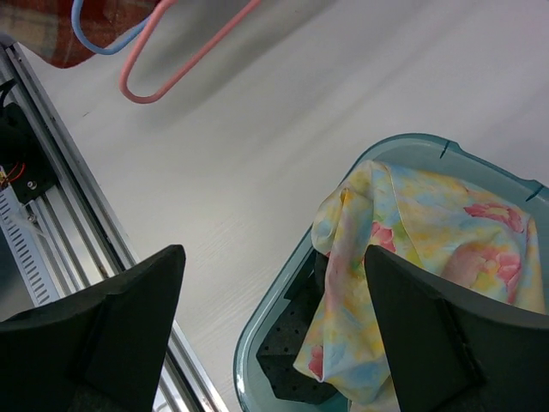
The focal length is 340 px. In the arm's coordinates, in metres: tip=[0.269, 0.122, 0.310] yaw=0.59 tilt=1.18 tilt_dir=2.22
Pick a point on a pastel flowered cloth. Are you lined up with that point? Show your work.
Pastel flowered cloth: pixel (441, 222)
Going straight down, the gripper lands at: (309, 291)
Gap right in the image ≈ 0.123 m
Gap up in the image ≈ 0.051 m
Image right, in the arm's axes = (cos(yaw), sin(yaw)) = (cos(0.59), sin(0.59)) = (0.831, 0.556)
Image up, in the arm's axes = (-sin(yaw), cos(yaw)) = (-0.556, 0.831)
Move = gap right × image right + gap up × image up = 0.123 × (0.831, 0.556) + 0.051 × (-0.556, 0.831) = (0.074, 0.111) m
New position = tip + move = (0.269, 0.122) + (0.074, 0.111) = (0.343, 0.233) m
Distance to move = √(0.074² + 0.111²) = 0.133 m
Lined up (within 0.02 m)? 0.133 ≥ 0.02, so no
